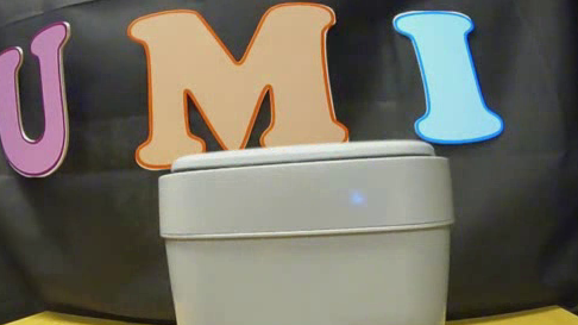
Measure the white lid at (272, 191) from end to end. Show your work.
Physical size ~ 18.4 cm
Edges: (159, 199), (450, 181)
Size in the image = sqrt((450 - 159)**2 + (199 - 181)**2) = 292 px
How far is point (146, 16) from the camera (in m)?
0.537
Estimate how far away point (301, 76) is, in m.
0.585
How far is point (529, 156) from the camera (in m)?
0.553
